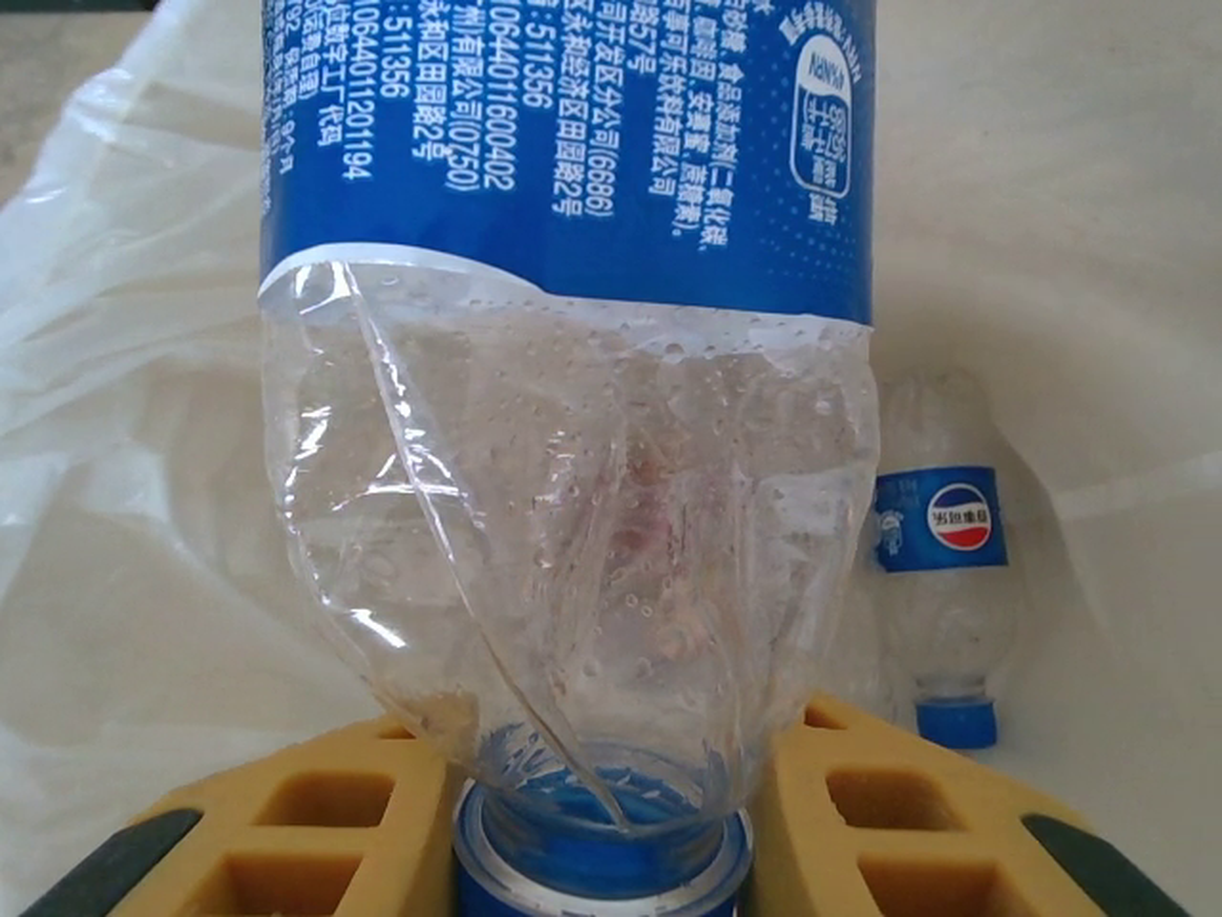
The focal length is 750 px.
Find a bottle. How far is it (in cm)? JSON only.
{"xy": [948, 587], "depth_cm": 30.0}
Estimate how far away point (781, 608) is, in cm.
6.6
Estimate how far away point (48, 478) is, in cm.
11.9
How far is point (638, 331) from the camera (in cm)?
5.9
